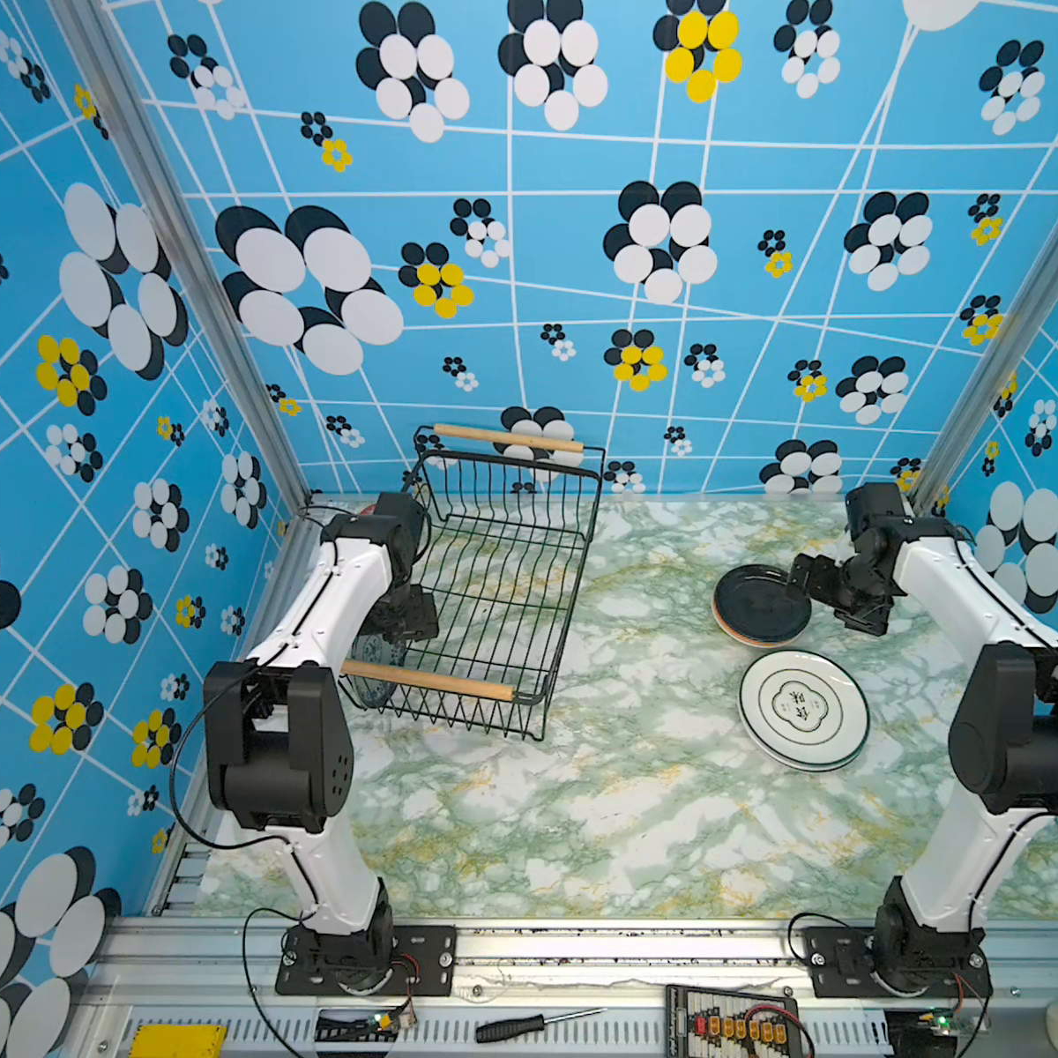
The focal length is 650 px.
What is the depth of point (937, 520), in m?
0.701
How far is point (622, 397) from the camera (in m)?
1.110
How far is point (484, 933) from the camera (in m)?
0.783
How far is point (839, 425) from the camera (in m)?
1.128
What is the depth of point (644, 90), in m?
0.772
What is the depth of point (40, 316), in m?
0.665
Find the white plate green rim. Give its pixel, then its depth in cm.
(801, 709), 92.3 cm
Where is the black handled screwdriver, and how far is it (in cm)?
(535, 1022), 71.2 cm
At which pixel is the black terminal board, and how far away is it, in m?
(703, 1021), 0.699 m
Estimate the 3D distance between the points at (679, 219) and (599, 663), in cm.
64.5
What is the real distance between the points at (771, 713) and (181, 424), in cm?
92.7
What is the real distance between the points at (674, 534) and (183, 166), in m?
0.889
